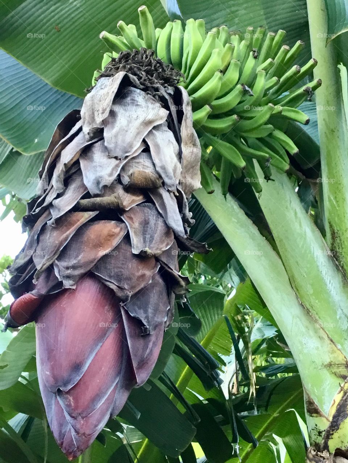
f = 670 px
Measure the straight-line distance from the bunch of green bananas seen at <230, 91> to the green banana seen at <192, 44>. [centimeters] Roughly is fine. Answer in JSON.
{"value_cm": 12}

Say the depth of the green banana seen at <192, 44>. [centimeters] Roughly is fine. Answer in JSON.
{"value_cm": 129}

From the camera, how far is the papery dried leaf seen at <189, 149>, in centimeters? Roughly is fine. Answer in JSON.
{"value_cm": 103}

How far from the papery dried leaf seen at <189, 149> is the spot at pixel <104, 271>, in centimeters? Roughly is fine. Answer in JSON.
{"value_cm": 26}

Compute the depth of the bunch of green bananas in camera coordinates. [centimeters] Roughly is fine. Answer in JSON.
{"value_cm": 129}

Is the spot at pixel <104, 271> or is the spot at pixel <20, 123> the farther one from the camera? Answer in JSON.
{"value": "spot at pixel <20, 123>"}

